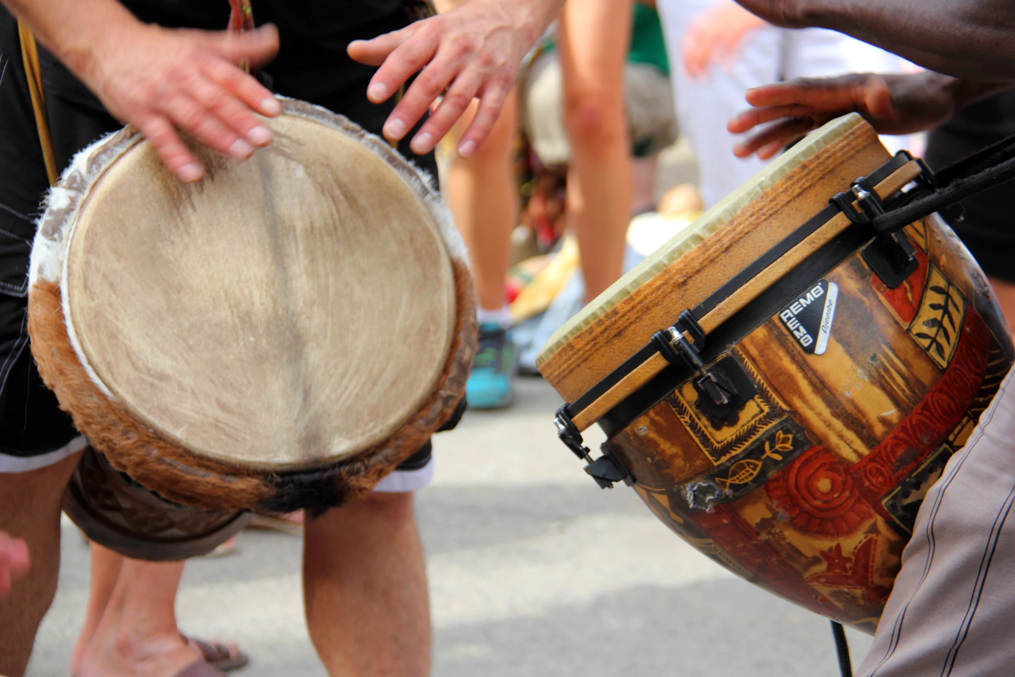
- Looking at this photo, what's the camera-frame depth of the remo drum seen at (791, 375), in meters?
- 1.165 m
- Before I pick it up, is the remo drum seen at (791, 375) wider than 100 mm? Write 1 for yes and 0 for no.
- 1
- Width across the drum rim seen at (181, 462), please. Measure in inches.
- 12.9 in
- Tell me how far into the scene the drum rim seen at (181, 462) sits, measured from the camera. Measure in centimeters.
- 116.6 cm
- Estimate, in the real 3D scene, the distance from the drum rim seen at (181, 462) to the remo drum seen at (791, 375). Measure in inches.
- 18.2 in
